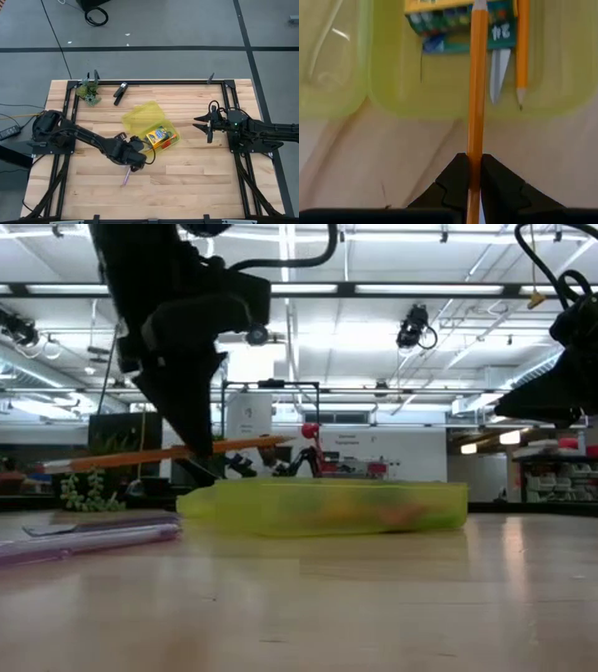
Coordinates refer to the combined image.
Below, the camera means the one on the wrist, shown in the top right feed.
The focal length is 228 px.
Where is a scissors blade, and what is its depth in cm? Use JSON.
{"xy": [498, 77], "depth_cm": 16.3}
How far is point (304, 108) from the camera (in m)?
0.188
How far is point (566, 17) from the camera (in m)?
0.156
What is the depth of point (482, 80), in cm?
9.3
